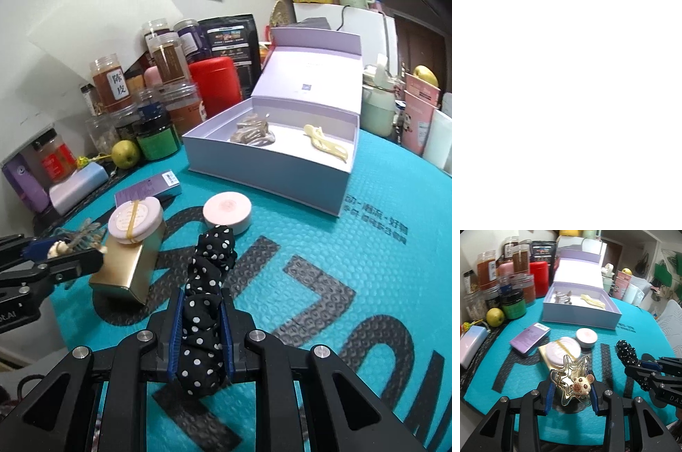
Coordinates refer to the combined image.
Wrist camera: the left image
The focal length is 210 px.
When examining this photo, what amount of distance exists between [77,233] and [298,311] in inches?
7.34

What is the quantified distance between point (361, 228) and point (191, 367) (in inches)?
8.46

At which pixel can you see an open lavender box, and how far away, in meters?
(274, 174), 0.236 meters

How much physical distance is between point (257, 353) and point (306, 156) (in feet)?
1.001

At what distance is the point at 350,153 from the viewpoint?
301 millimetres

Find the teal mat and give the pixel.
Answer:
(379, 243)

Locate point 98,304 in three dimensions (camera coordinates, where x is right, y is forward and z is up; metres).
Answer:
(-0.125, 0.174, -0.077)

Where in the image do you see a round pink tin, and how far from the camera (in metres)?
(228, 211), 0.214 metres

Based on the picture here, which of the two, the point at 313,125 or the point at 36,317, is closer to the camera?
the point at 36,317

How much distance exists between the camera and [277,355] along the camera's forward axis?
6.3 cm

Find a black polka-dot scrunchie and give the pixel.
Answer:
[211,265]

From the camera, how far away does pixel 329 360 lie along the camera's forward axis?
0.058m

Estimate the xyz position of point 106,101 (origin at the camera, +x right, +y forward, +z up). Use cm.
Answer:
(-21.6, 30.9, 24.1)

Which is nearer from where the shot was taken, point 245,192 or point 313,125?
point 245,192

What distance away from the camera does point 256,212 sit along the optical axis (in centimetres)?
23.8

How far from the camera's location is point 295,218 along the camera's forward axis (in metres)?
0.225

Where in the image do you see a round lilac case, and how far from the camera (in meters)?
[135,219], 0.180 meters

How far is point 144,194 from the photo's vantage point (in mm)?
265

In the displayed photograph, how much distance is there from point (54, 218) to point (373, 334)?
0.485m

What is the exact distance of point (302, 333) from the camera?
144mm

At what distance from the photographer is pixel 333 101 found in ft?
1.027

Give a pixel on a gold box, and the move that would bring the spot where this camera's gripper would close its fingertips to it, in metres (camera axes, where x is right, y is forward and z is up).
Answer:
[129, 268], offset (-0.065, 0.033, 0.009)

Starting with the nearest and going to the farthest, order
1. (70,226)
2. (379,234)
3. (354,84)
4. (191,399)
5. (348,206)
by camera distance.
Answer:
(191,399)
(379,234)
(348,206)
(70,226)
(354,84)
